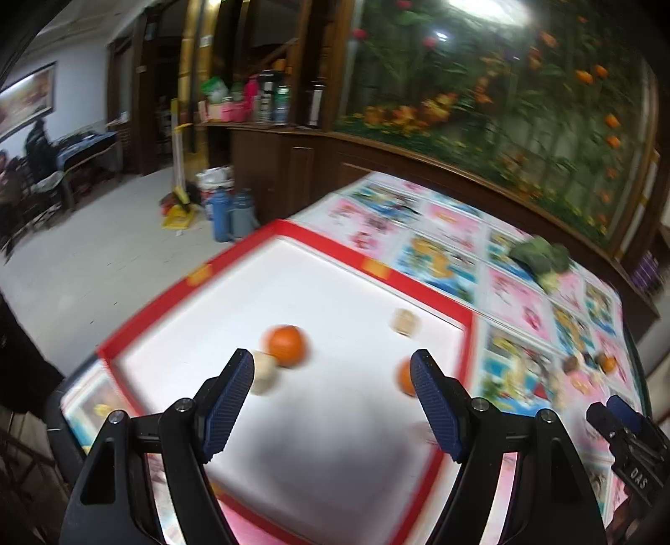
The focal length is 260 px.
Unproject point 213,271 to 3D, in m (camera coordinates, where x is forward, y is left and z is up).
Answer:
(0.239, 0.119, 0.012)

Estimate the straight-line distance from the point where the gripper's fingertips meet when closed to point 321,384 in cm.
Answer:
7.2

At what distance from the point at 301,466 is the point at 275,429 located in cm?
3.2

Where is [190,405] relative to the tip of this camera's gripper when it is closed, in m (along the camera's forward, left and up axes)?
(-0.063, 0.045, -0.005)

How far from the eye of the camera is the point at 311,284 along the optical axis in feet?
0.885

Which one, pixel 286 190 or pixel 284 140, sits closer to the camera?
pixel 284 140

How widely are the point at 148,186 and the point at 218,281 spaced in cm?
297.2

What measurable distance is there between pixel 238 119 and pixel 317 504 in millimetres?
1812

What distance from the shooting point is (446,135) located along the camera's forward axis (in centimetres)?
103.3

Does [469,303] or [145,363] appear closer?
[145,363]

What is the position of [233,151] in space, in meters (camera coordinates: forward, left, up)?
(1.399, 0.626, 0.833)

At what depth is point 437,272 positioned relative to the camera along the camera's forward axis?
34.0 centimetres

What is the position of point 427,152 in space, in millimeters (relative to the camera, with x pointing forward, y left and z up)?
(1110, -476, 653)

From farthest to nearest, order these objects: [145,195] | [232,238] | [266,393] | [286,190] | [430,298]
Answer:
[145,195], [232,238], [286,190], [430,298], [266,393]

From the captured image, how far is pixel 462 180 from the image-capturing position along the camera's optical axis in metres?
1.034

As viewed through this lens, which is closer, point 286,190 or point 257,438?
point 257,438

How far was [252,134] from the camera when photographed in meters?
1.255

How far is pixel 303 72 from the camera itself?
1.084 m

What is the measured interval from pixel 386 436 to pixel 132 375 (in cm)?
20.7

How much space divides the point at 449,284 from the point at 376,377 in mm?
189

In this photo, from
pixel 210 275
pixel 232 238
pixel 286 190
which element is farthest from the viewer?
pixel 232 238

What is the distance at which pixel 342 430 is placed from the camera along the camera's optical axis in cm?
16.2

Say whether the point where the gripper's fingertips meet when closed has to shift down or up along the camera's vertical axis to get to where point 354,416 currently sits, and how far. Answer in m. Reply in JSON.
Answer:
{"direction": "down", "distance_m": 0.063}

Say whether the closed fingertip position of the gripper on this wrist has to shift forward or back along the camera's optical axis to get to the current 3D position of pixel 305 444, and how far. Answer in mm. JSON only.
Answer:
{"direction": "forward", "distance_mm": 20}

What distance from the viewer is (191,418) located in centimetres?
6.4

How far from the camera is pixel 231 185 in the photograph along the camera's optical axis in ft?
5.121

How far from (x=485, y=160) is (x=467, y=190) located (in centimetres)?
20.3
